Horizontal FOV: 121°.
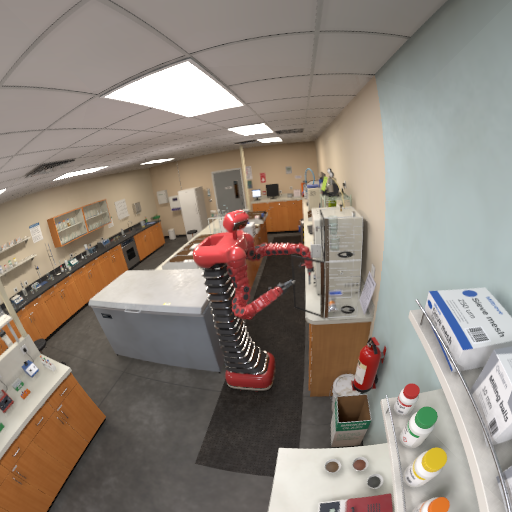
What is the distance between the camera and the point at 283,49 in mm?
761

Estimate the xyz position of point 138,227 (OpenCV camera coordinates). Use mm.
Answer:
(-3717, -902, 7038)

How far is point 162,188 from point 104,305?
6380 millimetres

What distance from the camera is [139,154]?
11.636 ft

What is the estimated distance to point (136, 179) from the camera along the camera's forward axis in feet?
23.368

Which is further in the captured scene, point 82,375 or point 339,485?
point 82,375

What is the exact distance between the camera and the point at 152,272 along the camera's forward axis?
3.276 m

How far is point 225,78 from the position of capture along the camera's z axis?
105.8 centimetres

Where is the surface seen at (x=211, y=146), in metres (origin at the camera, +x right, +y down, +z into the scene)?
(-0.977, -2.403, 4.903)

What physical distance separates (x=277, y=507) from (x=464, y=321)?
1132 millimetres

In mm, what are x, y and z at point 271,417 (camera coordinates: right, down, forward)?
(152, 1586, 2020)

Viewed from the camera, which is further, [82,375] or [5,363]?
[82,375]

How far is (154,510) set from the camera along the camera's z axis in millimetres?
1076

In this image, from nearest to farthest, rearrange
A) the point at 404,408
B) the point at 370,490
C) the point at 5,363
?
the point at 404,408 → the point at 370,490 → the point at 5,363

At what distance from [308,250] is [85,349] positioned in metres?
3.788

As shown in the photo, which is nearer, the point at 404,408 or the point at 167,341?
the point at 404,408

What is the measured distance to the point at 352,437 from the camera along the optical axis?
1.502m

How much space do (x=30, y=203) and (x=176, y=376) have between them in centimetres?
458.0

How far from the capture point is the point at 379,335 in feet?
4.859

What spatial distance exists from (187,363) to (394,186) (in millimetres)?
2797

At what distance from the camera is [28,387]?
4.223 feet

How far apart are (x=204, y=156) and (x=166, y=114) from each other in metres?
6.221

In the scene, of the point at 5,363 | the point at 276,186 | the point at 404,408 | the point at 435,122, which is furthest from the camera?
the point at 276,186
